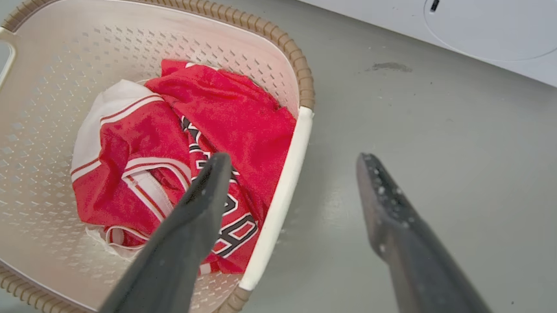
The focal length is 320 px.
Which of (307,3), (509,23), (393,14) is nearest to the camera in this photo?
(509,23)

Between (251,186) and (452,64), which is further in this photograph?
(452,64)

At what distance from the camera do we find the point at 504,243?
31.6 centimetres

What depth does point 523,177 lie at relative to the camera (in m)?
0.33

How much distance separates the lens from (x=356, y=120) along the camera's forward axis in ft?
1.22

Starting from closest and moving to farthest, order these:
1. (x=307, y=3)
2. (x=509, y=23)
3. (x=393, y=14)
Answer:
(x=509, y=23) → (x=393, y=14) → (x=307, y=3)

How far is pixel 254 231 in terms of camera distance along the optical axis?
30.1 centimetres

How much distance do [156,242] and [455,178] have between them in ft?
1.12

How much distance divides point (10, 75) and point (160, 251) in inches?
13.17

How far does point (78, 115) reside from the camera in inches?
14.50

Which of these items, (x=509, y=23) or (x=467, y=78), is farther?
(x=467, y=78)

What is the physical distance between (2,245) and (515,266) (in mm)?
466

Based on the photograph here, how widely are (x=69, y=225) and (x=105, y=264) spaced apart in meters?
0.07

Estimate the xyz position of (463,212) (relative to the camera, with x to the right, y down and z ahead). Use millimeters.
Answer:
(193, 58, 330)

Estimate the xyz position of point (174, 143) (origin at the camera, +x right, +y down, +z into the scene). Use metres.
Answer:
(-0.103, -0.013, 0.318)

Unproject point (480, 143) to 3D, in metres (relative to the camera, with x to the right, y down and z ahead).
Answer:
(0.220, -0.014, 0.343)

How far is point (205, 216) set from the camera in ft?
0.28

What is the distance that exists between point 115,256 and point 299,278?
183 mm

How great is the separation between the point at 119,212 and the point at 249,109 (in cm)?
16.2

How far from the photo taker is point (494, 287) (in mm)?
309

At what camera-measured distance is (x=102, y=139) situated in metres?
0.32

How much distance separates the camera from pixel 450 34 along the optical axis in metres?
0.31

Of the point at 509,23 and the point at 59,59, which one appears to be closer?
the point at 509,23
